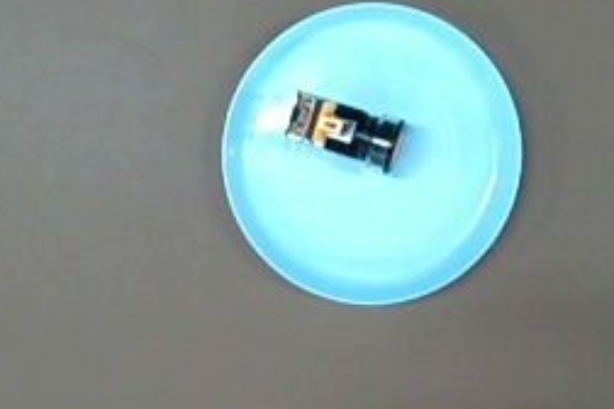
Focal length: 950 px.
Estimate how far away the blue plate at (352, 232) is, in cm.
58.6
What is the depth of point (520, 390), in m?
0.616
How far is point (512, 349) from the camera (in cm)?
61.3
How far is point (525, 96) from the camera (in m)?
0.595
